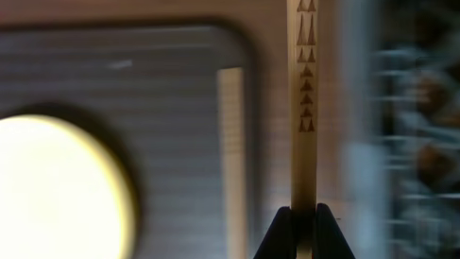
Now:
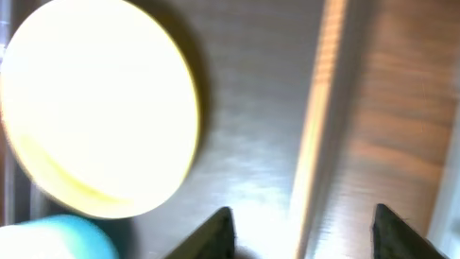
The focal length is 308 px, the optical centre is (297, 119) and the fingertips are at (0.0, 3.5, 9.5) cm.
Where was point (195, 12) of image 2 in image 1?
[115, 114]
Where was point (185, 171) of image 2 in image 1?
[126, 258]
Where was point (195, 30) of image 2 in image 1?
[119, 130]
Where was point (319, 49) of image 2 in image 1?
[223, 124]
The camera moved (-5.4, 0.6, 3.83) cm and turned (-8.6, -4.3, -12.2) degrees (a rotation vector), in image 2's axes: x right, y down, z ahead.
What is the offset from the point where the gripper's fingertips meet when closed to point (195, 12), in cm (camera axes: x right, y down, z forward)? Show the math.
In image 1: (115, 114)
Lens distortion: small
Without the rotation = (115, 114) rotated by (8.6, 4.3, 12.2) degrees = (151, 33)
Shift in x = 151 - 195 = -44 px
Pixels from centre = 151 - 297 = -146 px
Depth = (focal length * move right - pixels from centre * move ahead) / shift = (308 * (-5.4) - (-146) * 3.83) / (-44) = (-1663.2 - (-559.18)) / (-44) = -1104.02 / (-44) = 25.1 cm
Right of the camera = (x - centre x) * depth / focal length = (195 - 297) * 25.1 / 308 = -8.3 cm
Down from the camera = (y - centre y) * depth / focal length = (12 - 119) * 25.1 / 308 = -8.7 cm
From the fingertips = (right, down, depth) - fingertips = (-8.3, -8.7, 25.1) - (0.0, 3.5, 9.5) = (-8.3, -12.2, 15.6) cm
If I closed now, would that point be between the fingertips? no
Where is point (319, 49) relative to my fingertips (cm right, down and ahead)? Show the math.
In image 1: (223, 124)
Lens distortion: small
Without the rotation = (223, 124) rotated by (8.6, 4.3, 12.2) degrees = (252, 65)
Shift in x = 252 - 319 = -67 px
Pixels from centre = 252 - 297 = -45 px
Depth = (focal length * move right - pixels from centre * move ahead) / shift = (308 * (-5.4) - (-45) * 3.83) / (-67) = (-1663.2 - (-172.35)) / (-67) = -1490.85 / (-67) = 22.3 cm
Right of the camera = (x - centre x) * depth / focal length = (319 - 297) * 22.3 / 308 = 1.6 cm
Down from the camera = (y - centre y) * depth / focal length = (49 - 119) * 22.3 / 308 = -5.1 cm
From the fingertips = (right, down, depth) - fingertips = (1.6, -5.1, 22.3) - (0.0, 3.5, 9.5) = (1.6, -8.6, 12.8) cm
If I closed now, would that point be between the fingertips? no
